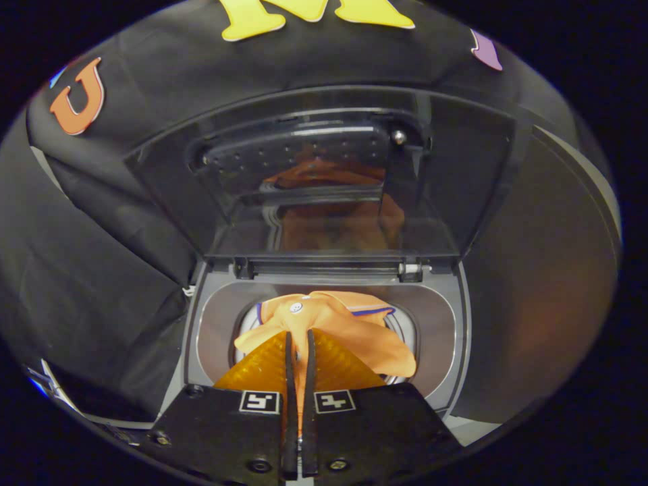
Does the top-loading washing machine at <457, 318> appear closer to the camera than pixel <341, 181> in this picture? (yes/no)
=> No.
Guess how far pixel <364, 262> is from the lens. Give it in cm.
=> 27 centimetres.
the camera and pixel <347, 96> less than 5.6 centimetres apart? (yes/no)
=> No.
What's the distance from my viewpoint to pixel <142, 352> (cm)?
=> 76 centimetres.
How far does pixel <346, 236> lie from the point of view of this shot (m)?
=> 0.24 metres.
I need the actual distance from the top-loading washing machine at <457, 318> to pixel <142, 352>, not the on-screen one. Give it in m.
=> 1.48 metres.
